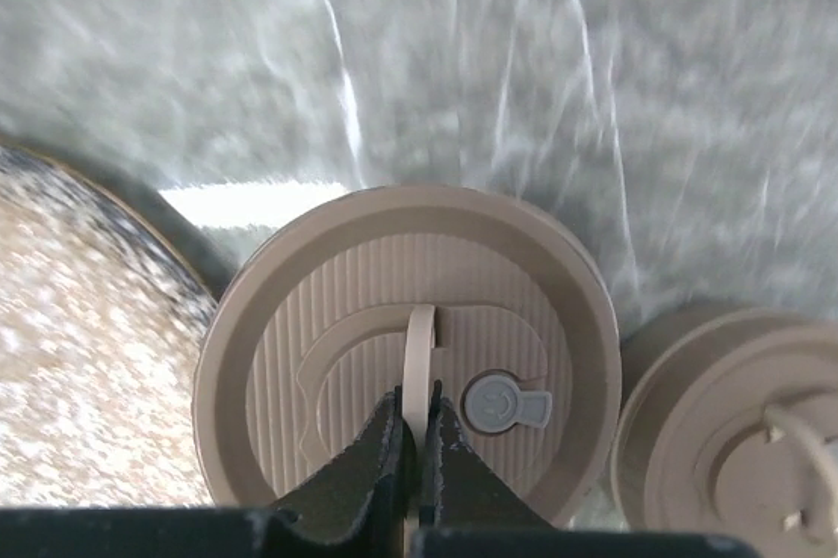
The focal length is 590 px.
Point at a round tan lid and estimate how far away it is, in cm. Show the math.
Pixel: (306, 345)
Endpoints: (207, 337), (619, 361)
Size in the image = √((619 - 207)² + (361 - 337)²) = 413 px
Real size ≈ 10.6 cm
Distance from the camera = focal length × real size / size in the image = 590 × 10.6 / 413 = 15.1 cm
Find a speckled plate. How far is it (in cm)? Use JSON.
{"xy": [88, 304], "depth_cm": 23.2}
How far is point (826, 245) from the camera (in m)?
0.27
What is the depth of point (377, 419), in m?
0.12
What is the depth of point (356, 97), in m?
0.23
